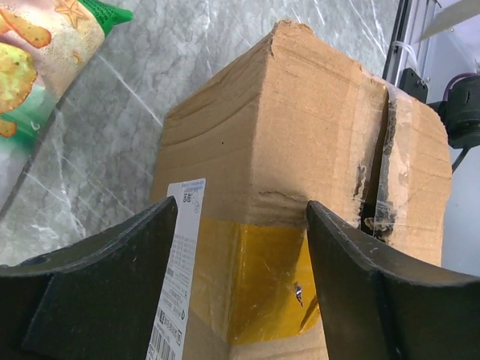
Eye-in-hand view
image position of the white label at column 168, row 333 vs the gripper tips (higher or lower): Lower
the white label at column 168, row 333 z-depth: 18.6 centimeters
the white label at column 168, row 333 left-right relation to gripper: Left
